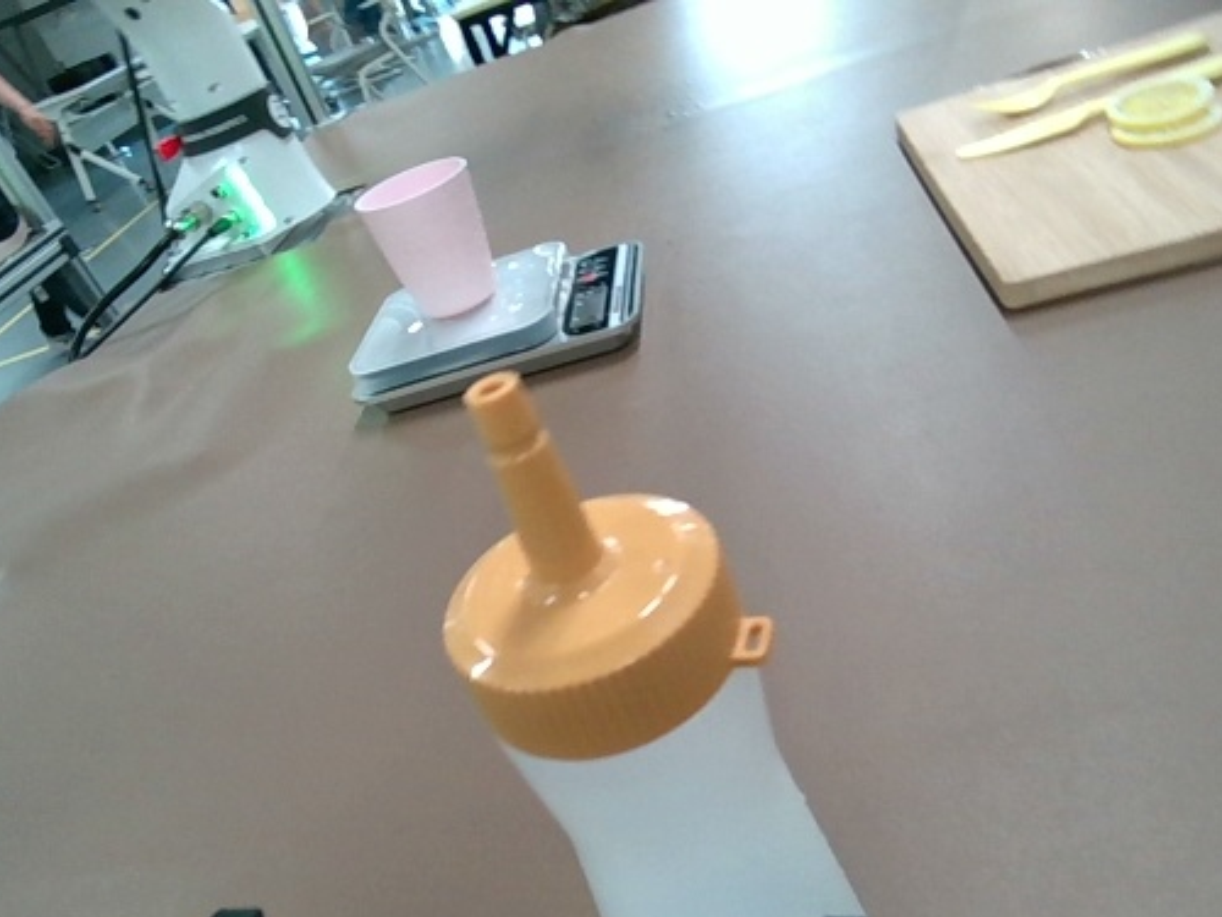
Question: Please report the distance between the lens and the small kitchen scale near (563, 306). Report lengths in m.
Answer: About 0.637 m.

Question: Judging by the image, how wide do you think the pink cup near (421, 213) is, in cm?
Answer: About 6.5 cm.

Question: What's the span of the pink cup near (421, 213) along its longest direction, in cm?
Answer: About 10.3 cm.

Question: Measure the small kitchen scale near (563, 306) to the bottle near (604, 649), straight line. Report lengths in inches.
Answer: About 20.6 in.

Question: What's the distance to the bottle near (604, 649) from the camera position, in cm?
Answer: About 15.4 cm.

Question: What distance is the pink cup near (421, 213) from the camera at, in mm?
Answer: About 585 mm.

